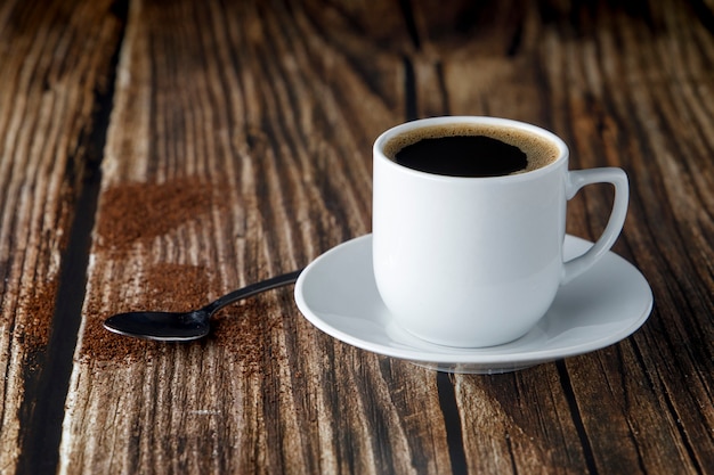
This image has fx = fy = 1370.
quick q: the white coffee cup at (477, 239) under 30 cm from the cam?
no
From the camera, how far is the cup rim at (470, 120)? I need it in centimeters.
60 cm
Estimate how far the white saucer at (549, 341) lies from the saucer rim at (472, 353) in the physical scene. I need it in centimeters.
3 cm
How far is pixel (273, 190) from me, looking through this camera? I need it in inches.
30 in
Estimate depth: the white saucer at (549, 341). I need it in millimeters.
571 mm
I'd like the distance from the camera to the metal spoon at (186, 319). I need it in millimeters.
615 mm
